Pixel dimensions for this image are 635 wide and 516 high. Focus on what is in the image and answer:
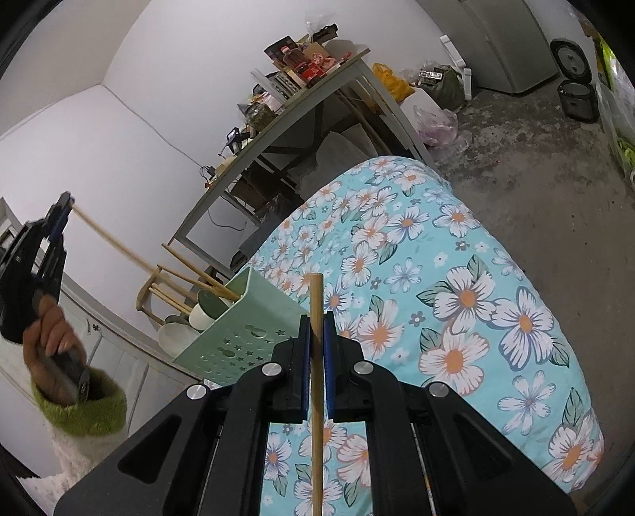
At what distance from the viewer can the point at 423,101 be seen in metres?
1.18

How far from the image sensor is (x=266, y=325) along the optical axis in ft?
0.81

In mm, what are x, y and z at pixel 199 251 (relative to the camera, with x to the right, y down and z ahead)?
(-596, -59, 1172)

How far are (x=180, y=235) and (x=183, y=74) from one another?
5.533 feet

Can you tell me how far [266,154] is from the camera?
1.89 metres

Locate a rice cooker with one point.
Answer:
[578,99]

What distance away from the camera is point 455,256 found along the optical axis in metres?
0.24

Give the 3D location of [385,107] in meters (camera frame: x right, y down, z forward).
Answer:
(0.369, -0.804, 1.049)

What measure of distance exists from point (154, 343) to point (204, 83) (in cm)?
210.3

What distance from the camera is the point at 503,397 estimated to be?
12.6 centimetres

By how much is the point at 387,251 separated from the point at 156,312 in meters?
1.52

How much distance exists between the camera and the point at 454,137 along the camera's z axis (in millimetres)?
1093

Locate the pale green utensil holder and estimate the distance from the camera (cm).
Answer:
(238, 330), 24.6 cm

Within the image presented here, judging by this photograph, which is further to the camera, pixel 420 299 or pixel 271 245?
pixel 271 245

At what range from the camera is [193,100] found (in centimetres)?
166.8

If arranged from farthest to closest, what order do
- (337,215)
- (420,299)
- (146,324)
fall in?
(146,324), (337,215), (420,299)

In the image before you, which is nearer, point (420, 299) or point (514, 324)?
point (514, 324)

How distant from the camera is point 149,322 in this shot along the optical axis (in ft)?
4.14

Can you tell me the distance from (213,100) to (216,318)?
2220mm

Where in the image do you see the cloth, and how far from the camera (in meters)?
(457, 302), 0.209 meters
